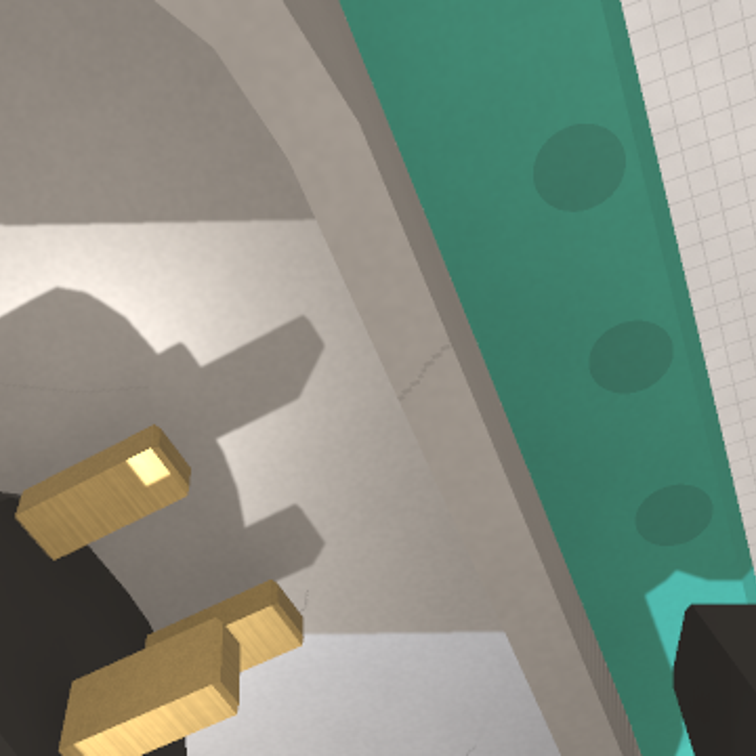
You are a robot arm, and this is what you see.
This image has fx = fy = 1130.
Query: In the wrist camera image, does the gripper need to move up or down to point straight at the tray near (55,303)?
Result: up
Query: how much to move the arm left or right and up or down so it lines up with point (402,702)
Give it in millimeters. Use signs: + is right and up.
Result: [23, -21]
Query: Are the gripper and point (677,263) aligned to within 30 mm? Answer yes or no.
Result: No
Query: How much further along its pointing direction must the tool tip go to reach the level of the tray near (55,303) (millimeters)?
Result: 11
